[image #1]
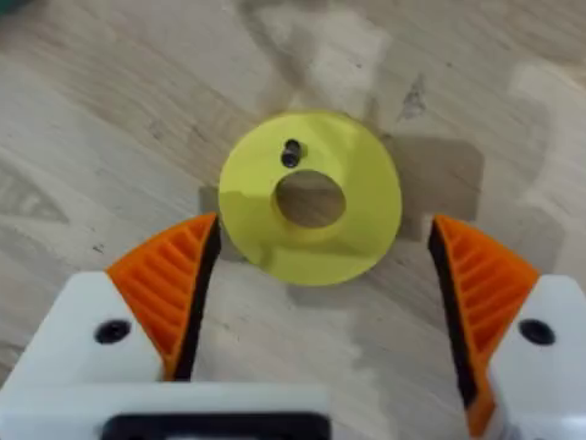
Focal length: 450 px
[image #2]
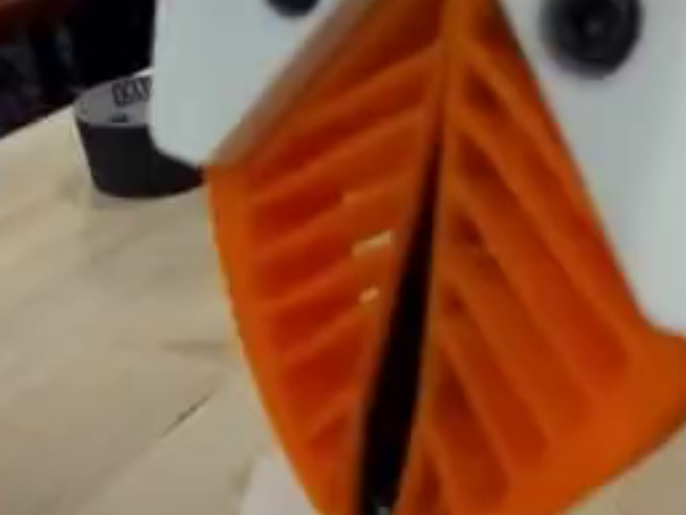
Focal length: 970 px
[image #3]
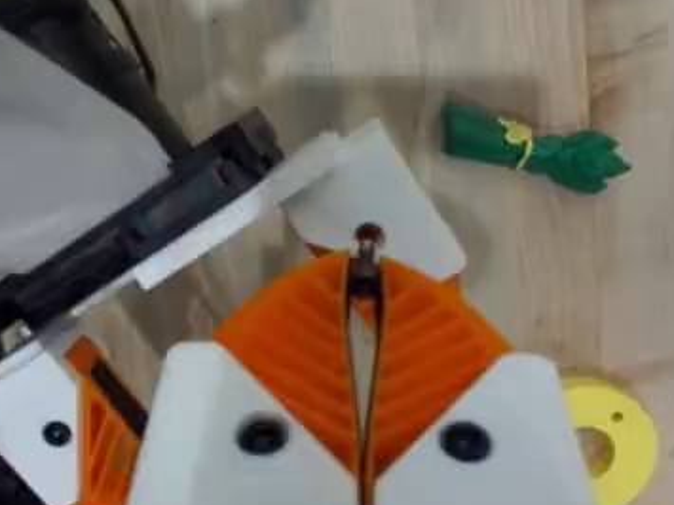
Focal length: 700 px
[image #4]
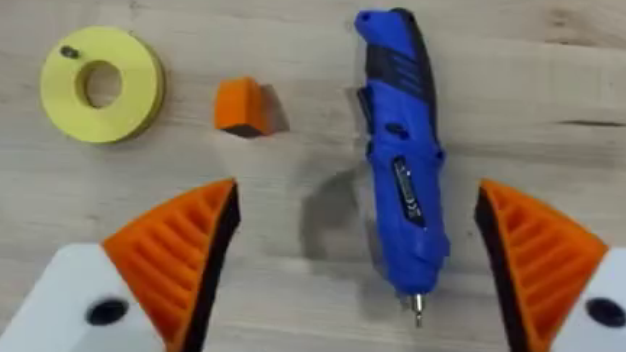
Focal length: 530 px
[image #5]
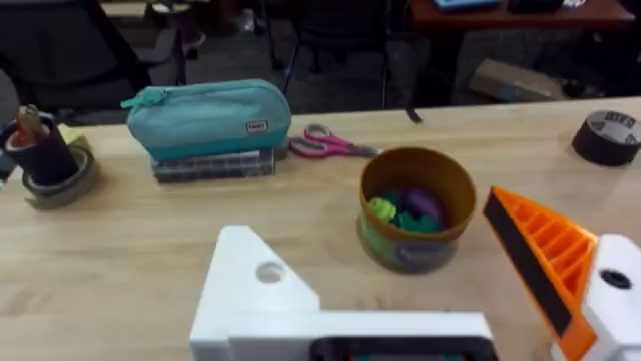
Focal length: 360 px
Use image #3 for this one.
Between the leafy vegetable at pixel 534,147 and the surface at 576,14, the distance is 78 mm.
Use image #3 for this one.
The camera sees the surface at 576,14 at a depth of 381 mm.
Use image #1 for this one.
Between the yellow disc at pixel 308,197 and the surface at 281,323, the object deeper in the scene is the surface at 281,323.
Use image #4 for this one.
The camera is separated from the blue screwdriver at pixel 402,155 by 367 mm.
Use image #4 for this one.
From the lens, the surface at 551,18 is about 398 mm away.
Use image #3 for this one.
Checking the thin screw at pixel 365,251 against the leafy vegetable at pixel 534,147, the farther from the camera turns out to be the leafy vegetable.
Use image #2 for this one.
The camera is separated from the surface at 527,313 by 129 mm.
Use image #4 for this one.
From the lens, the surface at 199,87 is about 421 mm away.
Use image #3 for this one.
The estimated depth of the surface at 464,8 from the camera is 380 mm.
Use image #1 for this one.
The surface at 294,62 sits 211 mm from the camera.
